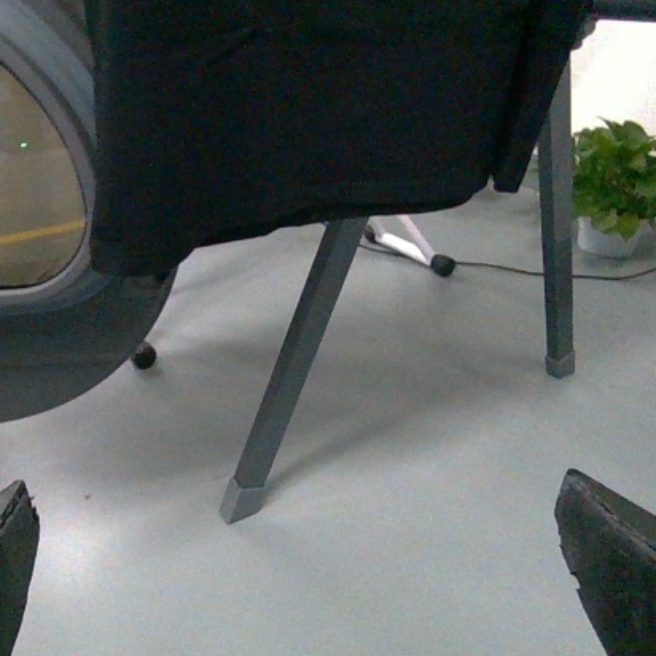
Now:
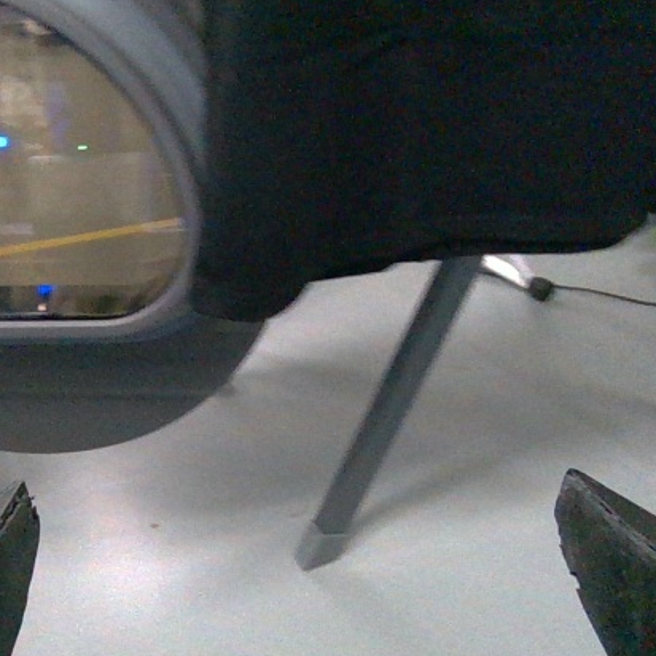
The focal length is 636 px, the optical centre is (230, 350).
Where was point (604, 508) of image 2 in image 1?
on the gripper
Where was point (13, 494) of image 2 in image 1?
on the gripper
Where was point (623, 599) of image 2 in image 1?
on the gripper
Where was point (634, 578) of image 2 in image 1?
on the gripper
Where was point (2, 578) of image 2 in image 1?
on the gripper
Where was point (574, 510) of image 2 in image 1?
on the gripper
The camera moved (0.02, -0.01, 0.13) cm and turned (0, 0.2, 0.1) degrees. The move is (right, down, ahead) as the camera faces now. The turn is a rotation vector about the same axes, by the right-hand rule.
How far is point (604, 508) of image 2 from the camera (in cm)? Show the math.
Same point in image 1: it moves with the camera, so can't triangulate
Depth ~ 8.8 cm
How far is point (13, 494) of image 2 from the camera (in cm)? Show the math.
Same point in image 1: it moves with the camera, so can't triangulate
Depth ~ 9.3 cm
